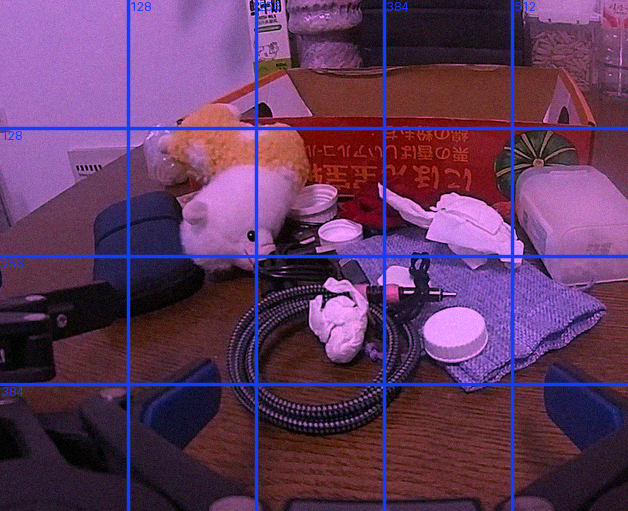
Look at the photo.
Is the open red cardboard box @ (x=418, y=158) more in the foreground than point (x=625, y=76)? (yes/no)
yes

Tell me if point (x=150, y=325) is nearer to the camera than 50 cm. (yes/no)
yes

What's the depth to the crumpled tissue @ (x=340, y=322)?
23.1 cm

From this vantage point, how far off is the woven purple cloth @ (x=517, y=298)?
24.8 cm

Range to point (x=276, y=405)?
20.7 cm

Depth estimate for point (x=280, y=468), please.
19.2 cm

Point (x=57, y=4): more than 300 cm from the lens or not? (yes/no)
no

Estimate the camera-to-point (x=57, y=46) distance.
120.7 cm

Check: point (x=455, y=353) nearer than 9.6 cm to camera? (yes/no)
no

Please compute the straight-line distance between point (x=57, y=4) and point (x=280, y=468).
141.7 cm

